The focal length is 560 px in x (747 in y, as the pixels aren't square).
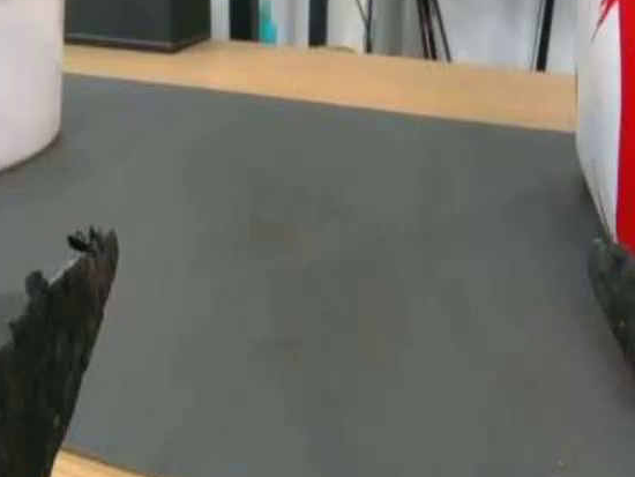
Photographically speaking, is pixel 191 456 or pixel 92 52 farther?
pixel 92 52

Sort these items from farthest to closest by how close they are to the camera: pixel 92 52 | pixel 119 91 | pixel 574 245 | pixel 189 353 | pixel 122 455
pixel 92 52, pixel 119 91, pixel 574 245, pixel 189 353, pixel 122 455

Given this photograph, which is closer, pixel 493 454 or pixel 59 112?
pixel 493 454

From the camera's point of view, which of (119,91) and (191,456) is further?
(119,91)

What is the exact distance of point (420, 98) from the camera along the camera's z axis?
622 millimetres

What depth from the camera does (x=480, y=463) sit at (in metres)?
0.221

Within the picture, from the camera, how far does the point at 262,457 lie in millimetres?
218

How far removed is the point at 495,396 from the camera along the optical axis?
0.252m

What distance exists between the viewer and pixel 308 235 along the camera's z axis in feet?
1.190

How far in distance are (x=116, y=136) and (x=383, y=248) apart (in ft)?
0.862

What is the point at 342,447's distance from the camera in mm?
224

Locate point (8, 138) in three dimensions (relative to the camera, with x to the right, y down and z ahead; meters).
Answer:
(-0.223, -0.054, 0.401)

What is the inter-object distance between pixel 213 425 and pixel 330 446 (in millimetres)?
49

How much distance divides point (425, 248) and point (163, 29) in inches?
19.37

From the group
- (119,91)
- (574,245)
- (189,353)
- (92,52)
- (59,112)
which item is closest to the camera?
(189,353)

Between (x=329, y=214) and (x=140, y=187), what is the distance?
0.457ft

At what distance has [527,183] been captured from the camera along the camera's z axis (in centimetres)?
44.3

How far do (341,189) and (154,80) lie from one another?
31.5cm

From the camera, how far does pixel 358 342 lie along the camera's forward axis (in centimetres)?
27.8

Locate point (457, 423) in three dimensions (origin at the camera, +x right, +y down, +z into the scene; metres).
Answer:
(0.059, 0.059, 0.238)

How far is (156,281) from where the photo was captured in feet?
1.025

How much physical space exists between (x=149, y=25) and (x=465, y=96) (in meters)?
0.399

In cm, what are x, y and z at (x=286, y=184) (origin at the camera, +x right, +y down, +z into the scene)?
(-2.3, -3.0, 42.4)
